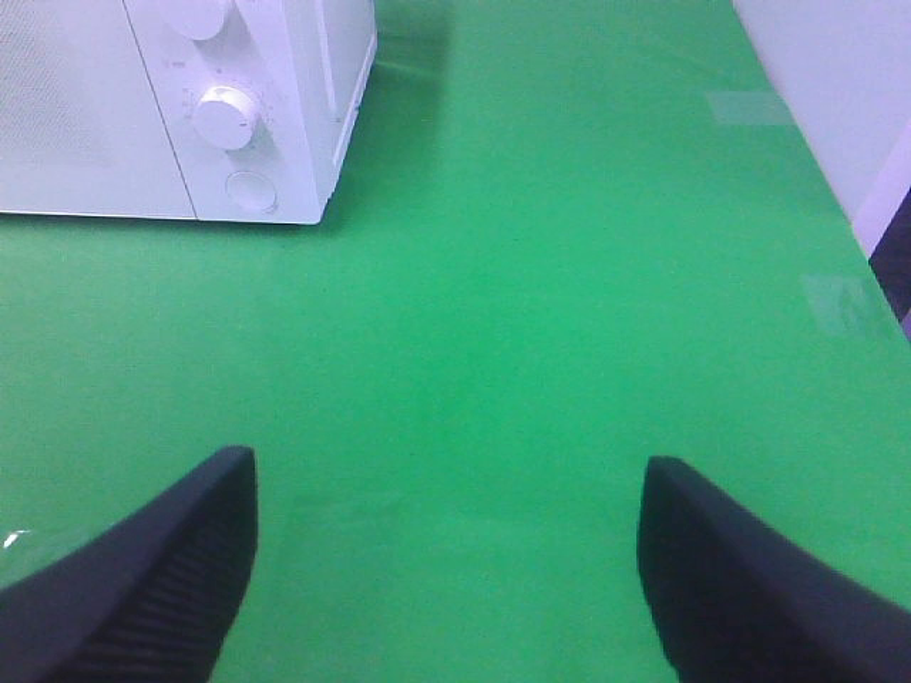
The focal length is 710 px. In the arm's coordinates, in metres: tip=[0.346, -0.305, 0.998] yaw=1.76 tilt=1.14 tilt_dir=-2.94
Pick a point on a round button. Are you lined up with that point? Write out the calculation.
Round button: pixel (225, 117)
Where the gripper would land if lowered vertically: below the image
Error right in the image ≈ -0.137 m
Error up in the image ≈ 0.334 m
Image right, in the arm's axes = (cos(yaw), sin(yaw)) = (cos(1.76), sin(1.76)) = (-0.188, 0.982)
Image up, in the arm's axes = (-sin(yaw), cos(yaw)) = (-0.982, -0.188)
Move = error right × image right + error up × image up = -0.137 × (-0.188, 0.982) + 0.334 × (-0.982, -0.188) = (-0.302, -0.197) m
Target = tip + move = (0.346, -0.305) + (-0.302, -0.197) = (0.044, -0.502) m
Length of the move = √((-0.302)² + (-0.197)²) = 0.361 m
Lined up (within 0.02 m)? 0.361 ≥ 0.02, so no
